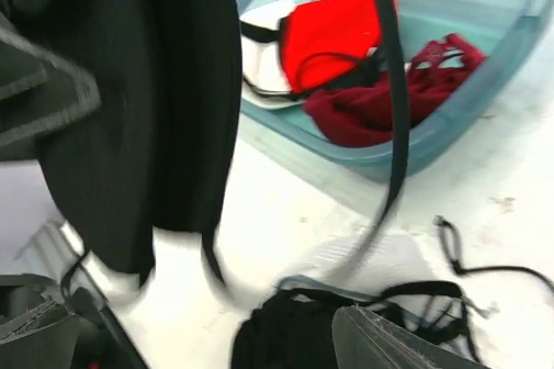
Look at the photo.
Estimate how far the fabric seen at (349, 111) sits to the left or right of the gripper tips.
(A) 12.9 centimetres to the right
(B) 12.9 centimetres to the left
A

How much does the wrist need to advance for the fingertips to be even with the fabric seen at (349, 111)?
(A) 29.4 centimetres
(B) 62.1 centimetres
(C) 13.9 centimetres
A

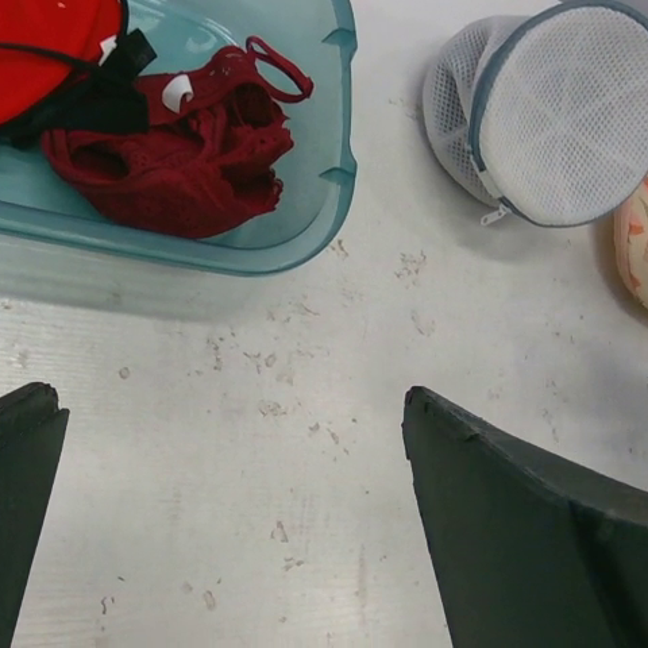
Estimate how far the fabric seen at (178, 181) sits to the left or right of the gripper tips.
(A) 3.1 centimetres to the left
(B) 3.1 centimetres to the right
A

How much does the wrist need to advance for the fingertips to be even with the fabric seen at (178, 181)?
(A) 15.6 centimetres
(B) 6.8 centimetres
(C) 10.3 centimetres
A

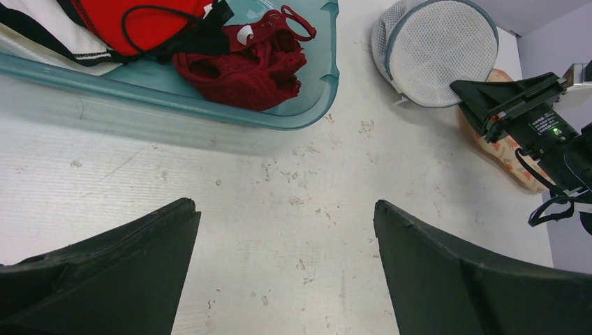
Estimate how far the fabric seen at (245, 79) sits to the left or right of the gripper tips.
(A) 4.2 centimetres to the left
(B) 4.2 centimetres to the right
A

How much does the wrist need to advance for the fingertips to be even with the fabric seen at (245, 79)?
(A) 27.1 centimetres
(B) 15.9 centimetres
B

